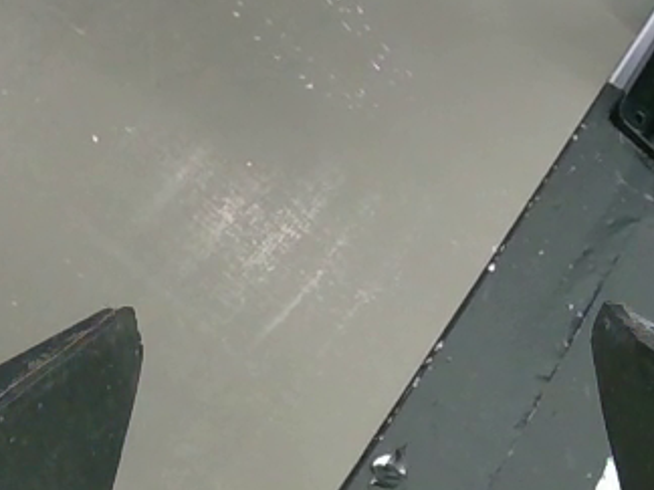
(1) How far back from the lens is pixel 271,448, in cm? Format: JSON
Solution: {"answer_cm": 36.6}
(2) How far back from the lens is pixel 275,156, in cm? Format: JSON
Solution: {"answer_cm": 39.6}
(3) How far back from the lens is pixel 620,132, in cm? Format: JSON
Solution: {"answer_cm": 47.2}
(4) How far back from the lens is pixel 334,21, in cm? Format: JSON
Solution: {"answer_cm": 42.3}
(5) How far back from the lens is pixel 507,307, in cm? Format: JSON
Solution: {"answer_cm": 42.1}
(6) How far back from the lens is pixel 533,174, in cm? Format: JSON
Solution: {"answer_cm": 44.6}
